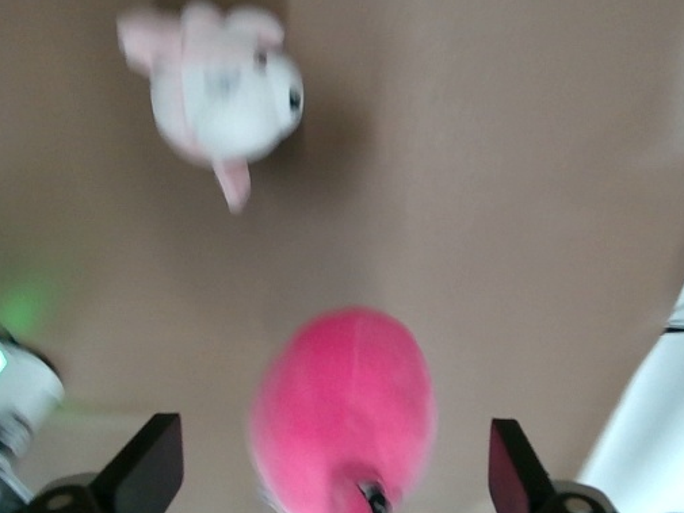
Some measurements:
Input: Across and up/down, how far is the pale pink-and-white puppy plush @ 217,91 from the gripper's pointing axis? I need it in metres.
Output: 0.106 to the left, then 0.163 up
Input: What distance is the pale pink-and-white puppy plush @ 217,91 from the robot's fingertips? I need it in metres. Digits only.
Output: 0.314
